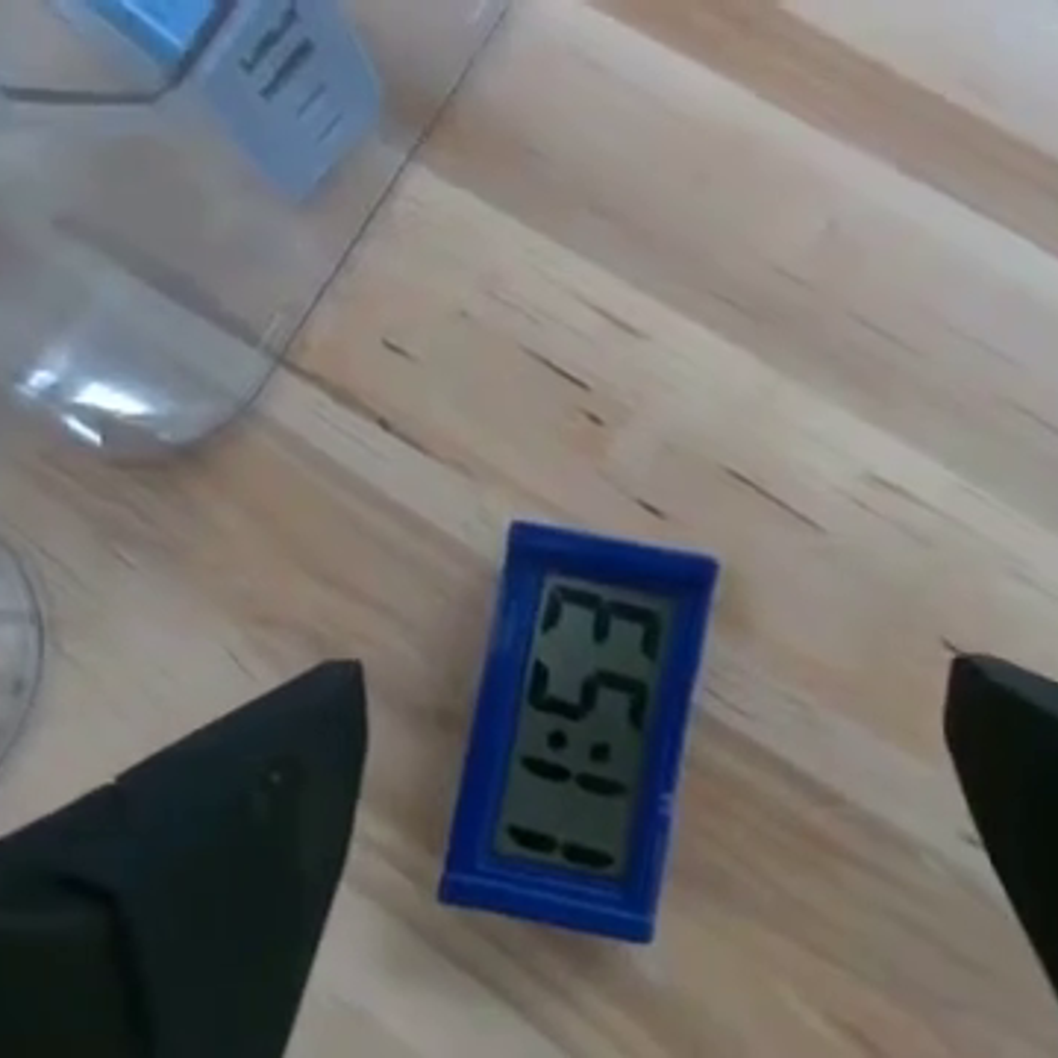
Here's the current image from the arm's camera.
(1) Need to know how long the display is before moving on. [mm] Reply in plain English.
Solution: Roughly 61mm.
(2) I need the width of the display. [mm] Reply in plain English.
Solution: 34mm
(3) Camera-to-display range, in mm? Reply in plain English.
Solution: Estimated at 154mm.
